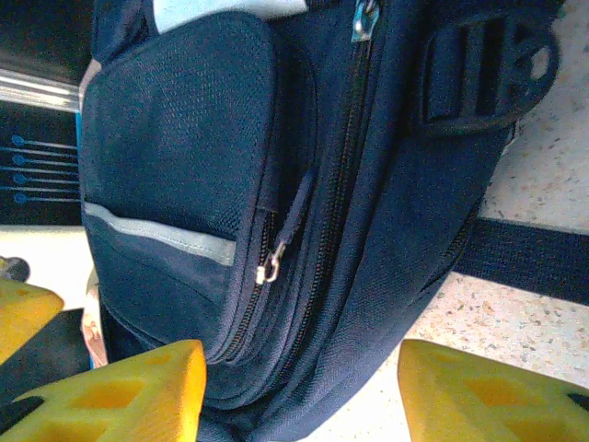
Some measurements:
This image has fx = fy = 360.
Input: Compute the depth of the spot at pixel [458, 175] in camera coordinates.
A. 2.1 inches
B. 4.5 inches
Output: B. 4.5 inches
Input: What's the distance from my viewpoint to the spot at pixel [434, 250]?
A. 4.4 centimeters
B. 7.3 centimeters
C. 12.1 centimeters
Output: C. 12.1 centimeters
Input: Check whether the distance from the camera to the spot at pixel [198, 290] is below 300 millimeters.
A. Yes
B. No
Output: A. Yes
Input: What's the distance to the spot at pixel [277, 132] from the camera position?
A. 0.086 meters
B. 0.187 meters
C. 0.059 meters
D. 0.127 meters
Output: D. 0.127 meters
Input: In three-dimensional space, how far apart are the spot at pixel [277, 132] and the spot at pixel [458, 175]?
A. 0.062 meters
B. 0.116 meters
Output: A. 0.062 meters
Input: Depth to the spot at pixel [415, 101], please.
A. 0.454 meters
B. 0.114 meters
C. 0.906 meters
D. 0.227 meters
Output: B. 0.114 meters
